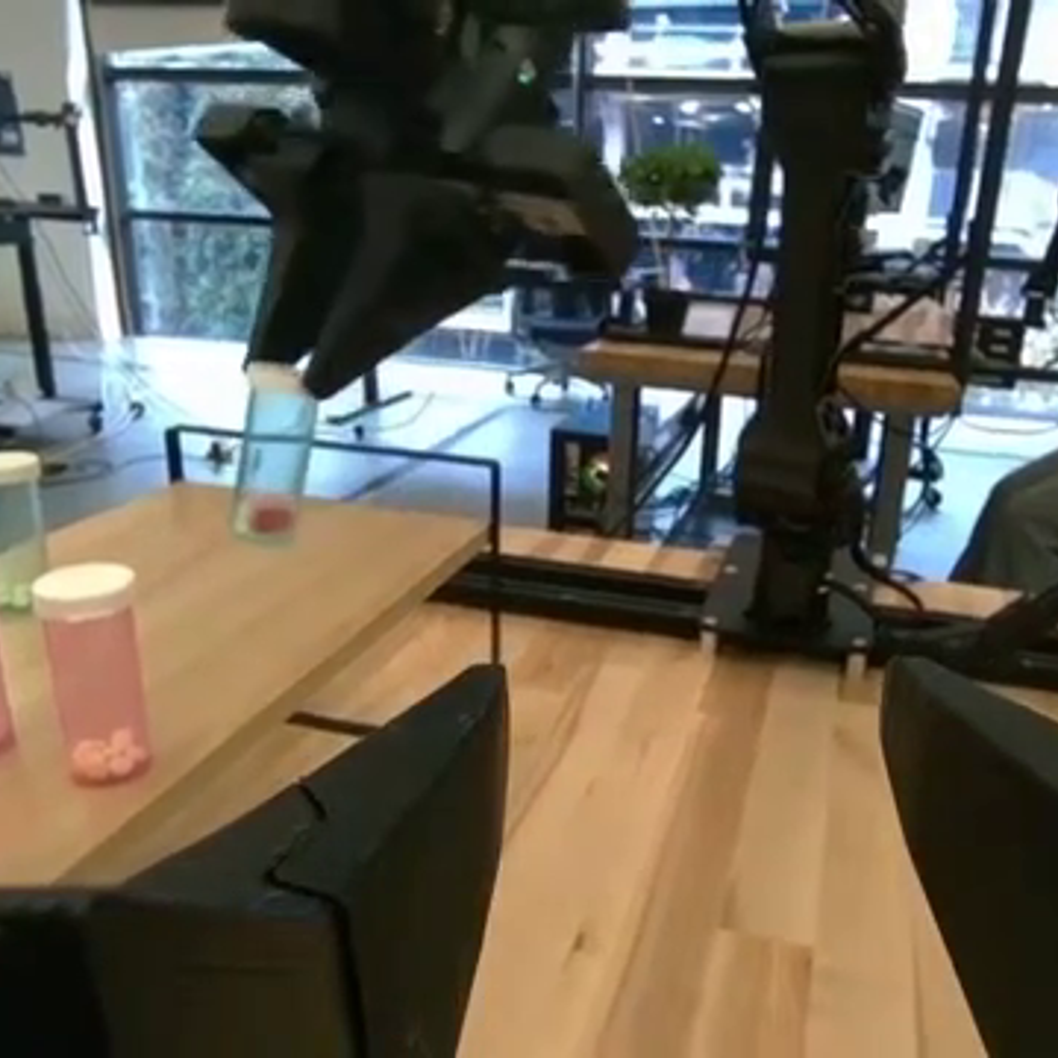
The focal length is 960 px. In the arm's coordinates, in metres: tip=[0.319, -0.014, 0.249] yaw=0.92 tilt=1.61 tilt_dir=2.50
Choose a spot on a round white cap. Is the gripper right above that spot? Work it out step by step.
Round white cap: at (83, 592)
Going straight down, the gripper lands: below the image
Error right in the image ≈ -0.153 m
Error up in the image ≈ 0.146 m
Image right, in the arm's axes = (cos(yaw), sin(yaw)) = (cos(0.92), sin(0.92)) = (0.606, 0.796)
Image up, in the arm's axes = (-sin(yaw), cos(yaw)) = (-0.796, 0.606)
Move = error right * image right + error up * image up = -0.153 * (0.606, 0.796) + 0.146 * (-0.796, 0.606) = (-0.209, -0.033) m
New position = tip + move = (0.319, -0.014) + (-0.209, -0.033) = (0.110, -0.047) m
Distance to move = sqrt((-0.209)^2 + (-0.033)^2) = 0.212 m
Lined up (within 0.02 m)? 0.212 >= 0.02, so no
